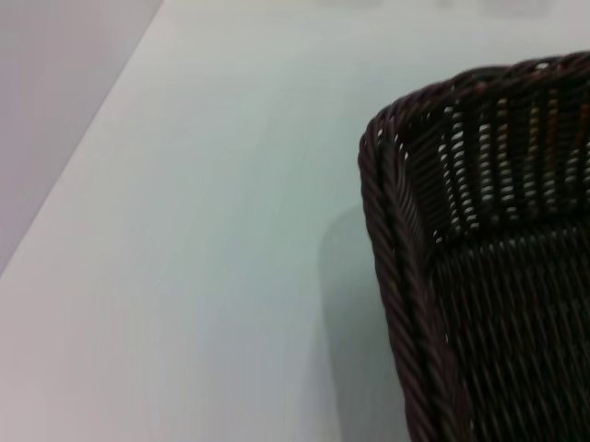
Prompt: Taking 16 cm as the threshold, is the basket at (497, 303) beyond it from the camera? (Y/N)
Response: Y

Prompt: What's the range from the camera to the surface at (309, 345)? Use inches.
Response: Approx. 12.8 in

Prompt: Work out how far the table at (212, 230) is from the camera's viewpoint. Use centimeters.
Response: Approx. 39.5 cm

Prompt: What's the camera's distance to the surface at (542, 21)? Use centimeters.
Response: Approx. 43.9 cm

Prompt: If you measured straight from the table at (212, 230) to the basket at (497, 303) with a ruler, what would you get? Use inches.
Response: Approx. 7.6 in

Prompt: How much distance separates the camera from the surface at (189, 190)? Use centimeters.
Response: Approx. 42.4 cm

